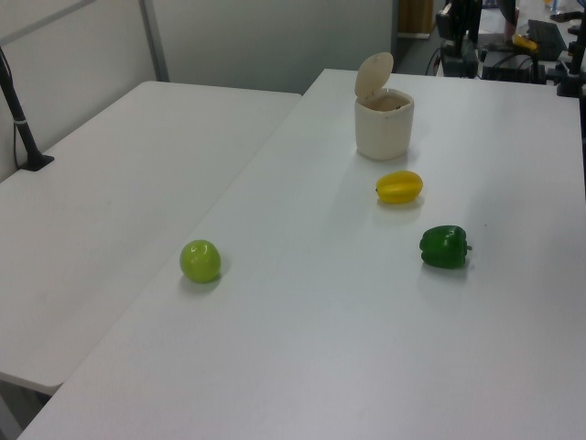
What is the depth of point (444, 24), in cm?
103.9
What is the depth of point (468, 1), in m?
1.057
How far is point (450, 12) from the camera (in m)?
1.039
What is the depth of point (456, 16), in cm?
105.0
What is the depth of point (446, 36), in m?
1.070
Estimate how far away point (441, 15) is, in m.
1.032
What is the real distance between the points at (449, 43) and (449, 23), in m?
0.064
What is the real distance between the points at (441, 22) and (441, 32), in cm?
3.1
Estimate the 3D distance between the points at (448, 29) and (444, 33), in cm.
2.6
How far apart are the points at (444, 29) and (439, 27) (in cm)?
1.0
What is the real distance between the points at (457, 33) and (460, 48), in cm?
4.2
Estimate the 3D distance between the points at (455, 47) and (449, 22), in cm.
7.2
